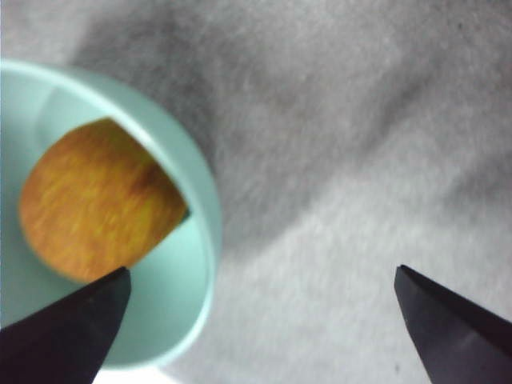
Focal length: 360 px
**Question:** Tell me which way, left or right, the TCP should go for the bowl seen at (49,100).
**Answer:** Relative to my fingers, the bowl seen at (49,100) is on my left.

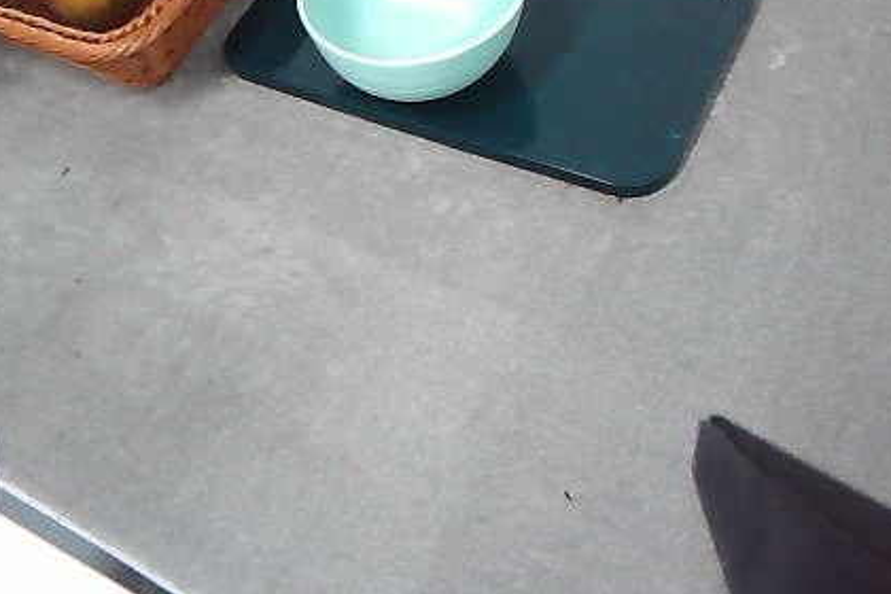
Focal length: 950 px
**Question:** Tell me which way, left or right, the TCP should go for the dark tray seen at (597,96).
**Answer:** Relative to my fingers, the dark tray seen at (597,96) is on my right.

